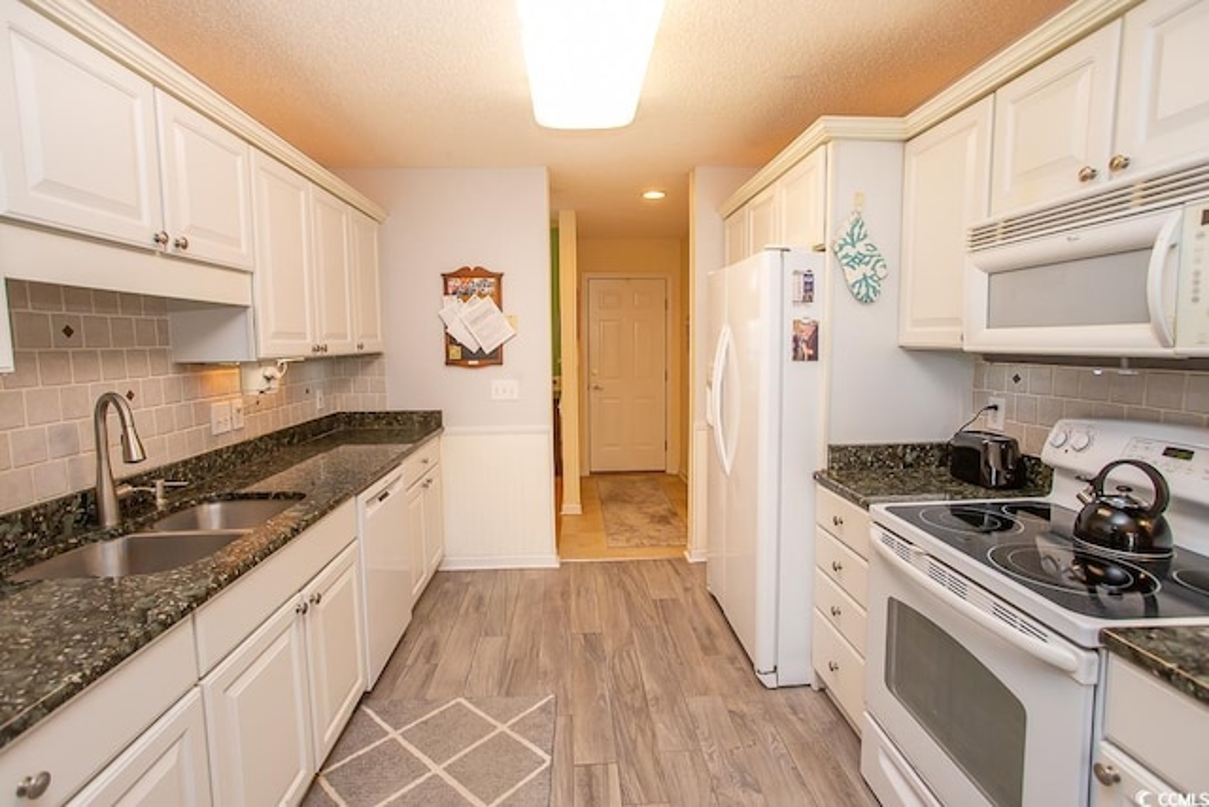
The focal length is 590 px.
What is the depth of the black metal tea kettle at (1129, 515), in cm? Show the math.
Opposite edges: (1123, 458), (1122, 556)
Real size ≈ 22.6 cm
Size in the image = √((1123 - 1122)² + (556 - 458)²) = 98 px
Depth = focal length · real size / size in the image = 590 · 22.6 / 98 = 136.1 cm
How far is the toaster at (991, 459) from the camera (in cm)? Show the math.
Opposite edges: (947, 459), (1023, 459)
Real size ≈ 25.3 cm
Size in the image = 1023 - 947 = 76 px
Depth = focal length · real size / size in the image = 590 · 25.3 / 76 = 196.4 cm
